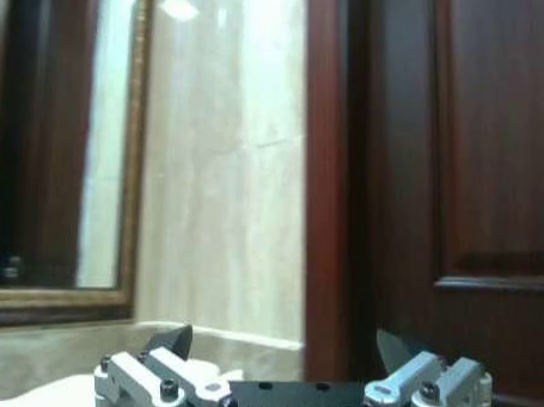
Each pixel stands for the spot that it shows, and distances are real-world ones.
measured distance the point at (73, 127) to the point at (346, 276): 1.065 m
the point at (73, 127) range from camera: 1.310 m
the point at (183, 42) depth estimate: 0.987 m
